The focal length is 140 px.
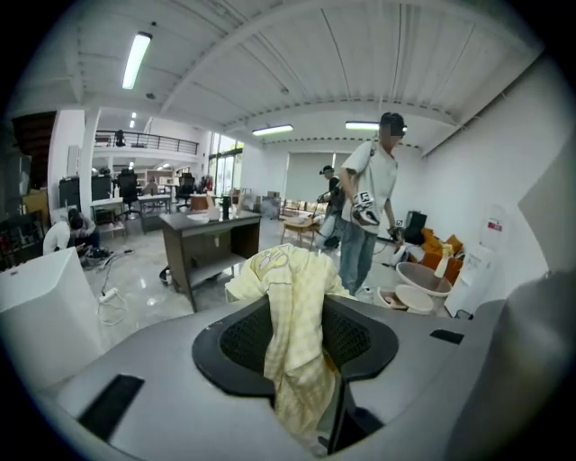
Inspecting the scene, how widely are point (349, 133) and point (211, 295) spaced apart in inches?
174.12

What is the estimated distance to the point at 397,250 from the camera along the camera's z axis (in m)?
2.099

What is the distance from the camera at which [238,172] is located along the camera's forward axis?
483.2 centimetres

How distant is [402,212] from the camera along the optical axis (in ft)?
10.847

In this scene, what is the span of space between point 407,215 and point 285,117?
3.865 meters

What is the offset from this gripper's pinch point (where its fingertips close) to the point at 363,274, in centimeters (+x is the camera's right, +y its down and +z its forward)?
(61.1, 33.0, 96.0)

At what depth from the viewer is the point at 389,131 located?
66.6cm

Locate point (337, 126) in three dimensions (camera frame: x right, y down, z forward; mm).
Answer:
(1126, -2559, 2808)

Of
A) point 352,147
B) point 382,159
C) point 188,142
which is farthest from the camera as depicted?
point 188,142

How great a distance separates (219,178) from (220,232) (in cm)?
491.1

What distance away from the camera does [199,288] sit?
118.5 cm

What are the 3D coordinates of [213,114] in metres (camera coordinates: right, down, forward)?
(-1.867, -2.774, 2.436)

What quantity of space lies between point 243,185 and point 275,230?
9.827 feet

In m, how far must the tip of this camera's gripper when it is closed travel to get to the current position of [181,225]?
0.897

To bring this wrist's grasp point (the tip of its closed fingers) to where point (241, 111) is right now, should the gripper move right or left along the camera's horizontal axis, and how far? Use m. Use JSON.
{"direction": "left", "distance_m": 1.135}

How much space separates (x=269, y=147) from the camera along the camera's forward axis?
14.767ft

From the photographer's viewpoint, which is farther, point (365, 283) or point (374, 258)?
point (374, 258)

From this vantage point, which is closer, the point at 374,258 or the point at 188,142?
the point at 374,258

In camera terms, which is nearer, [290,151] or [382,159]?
[382,159]

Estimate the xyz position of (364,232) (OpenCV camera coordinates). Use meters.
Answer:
(0.519, 0.021, 0.909)

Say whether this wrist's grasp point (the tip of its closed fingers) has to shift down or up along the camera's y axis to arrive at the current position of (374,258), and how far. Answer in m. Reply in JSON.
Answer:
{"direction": "down", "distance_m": 0.508}

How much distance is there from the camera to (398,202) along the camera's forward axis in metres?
3.322

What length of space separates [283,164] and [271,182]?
77.3 cm

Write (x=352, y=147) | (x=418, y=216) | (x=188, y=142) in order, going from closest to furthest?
(x=418, y=216) → (x=352, y=147) → (x=188, y=142)

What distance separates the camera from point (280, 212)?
4728mm

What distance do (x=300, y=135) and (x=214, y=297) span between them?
4429mm

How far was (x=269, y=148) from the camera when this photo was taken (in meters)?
4.511
